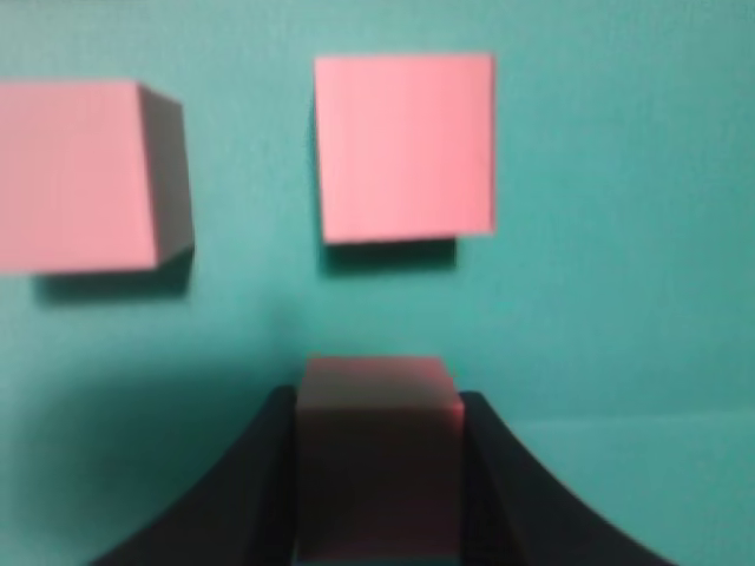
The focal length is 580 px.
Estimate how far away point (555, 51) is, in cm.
12.4
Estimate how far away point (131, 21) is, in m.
0.114
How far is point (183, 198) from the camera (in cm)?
11.6
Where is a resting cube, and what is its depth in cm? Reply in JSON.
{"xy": [96, 199], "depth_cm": 9.2}
